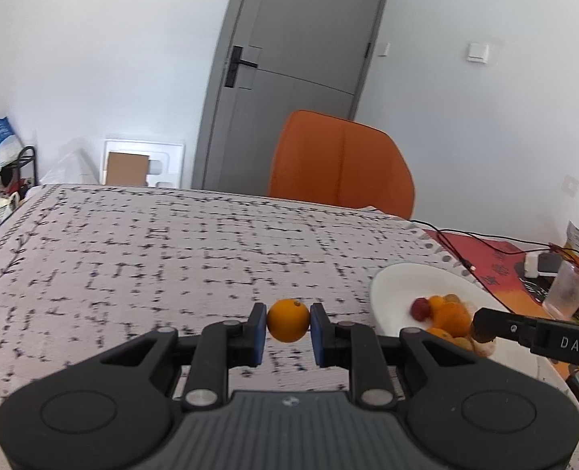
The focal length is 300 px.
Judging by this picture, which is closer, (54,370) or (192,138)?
(54,370)

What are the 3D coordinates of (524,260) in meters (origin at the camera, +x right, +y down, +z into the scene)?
(0.628, 0.066, 0.620)

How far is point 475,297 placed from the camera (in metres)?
0.311

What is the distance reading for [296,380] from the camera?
201 millimetres

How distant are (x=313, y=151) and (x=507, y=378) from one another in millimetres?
743

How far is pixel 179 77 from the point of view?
1.339 metres

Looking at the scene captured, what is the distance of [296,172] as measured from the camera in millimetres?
719

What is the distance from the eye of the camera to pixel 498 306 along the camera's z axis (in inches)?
11.46

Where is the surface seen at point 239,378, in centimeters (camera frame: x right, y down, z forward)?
(-3.5, 10.0, 19.1)

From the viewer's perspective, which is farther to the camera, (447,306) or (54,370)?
(447,306)

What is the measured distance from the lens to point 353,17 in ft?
4.588

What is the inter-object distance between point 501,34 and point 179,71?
1501 mm

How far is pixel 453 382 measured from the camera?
5.9cm

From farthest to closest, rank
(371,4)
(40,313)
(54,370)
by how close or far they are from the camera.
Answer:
(371,4) → (40,313) → (54,370)

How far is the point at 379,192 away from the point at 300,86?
0.998 m

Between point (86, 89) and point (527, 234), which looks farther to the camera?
point (86, 89)

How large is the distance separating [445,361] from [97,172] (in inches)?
70.99

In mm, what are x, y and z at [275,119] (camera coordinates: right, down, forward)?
(-80, -650, 1598)

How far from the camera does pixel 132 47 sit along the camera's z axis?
1.172 m

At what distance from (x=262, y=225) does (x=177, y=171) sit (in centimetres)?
133.7

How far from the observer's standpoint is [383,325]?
22.1 cm

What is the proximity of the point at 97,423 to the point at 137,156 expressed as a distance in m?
1.650

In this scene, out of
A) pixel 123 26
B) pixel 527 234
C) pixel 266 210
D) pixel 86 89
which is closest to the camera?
pixel 266 210
